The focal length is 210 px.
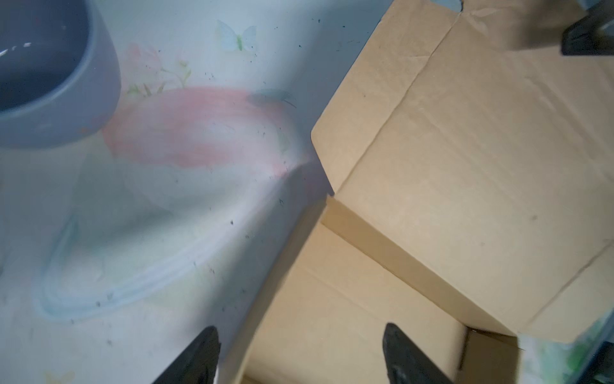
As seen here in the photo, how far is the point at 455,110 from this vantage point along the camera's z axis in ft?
0.561

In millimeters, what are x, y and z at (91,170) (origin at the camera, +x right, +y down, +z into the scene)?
(-173, -32, 180)

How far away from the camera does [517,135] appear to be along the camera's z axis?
0.181 m

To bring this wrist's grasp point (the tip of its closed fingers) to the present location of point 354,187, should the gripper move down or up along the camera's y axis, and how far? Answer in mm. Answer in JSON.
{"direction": "up", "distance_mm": 68}

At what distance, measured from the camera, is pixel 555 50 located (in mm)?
165

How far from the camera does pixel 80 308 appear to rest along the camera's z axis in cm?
16.8

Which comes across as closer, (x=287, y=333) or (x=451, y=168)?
(x=451, y=168)

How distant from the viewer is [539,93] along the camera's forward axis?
0.577 feet

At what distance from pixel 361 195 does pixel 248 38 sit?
0.673ft

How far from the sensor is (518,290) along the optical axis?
20.6 centimetres

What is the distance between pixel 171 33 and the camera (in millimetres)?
212

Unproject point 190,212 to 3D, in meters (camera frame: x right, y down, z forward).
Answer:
(-0.100, 0.002, 0.200)

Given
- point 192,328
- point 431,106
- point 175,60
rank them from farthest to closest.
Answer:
1. point 175,60
2. point 192,328
3. point 431,106

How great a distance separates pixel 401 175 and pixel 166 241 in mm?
208

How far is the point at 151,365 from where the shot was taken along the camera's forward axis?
17.8cm

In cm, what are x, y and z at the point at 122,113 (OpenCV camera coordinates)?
(-15.6, -8.0, 19.1)

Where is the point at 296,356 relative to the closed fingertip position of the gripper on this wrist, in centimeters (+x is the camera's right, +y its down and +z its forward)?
(-0.1, 8.4, 11.7)

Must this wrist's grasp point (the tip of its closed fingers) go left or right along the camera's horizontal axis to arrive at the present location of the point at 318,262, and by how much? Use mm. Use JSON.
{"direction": "right", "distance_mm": 21}

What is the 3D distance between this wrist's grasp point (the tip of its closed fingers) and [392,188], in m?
0.131

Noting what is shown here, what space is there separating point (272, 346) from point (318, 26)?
343 mm

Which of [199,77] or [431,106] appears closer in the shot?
[431,106]

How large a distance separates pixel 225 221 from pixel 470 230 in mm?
218

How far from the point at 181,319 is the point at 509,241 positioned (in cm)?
29.3

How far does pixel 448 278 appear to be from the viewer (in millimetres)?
199

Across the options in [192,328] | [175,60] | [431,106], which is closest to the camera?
[431,106]

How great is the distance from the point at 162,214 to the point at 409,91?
0.225m
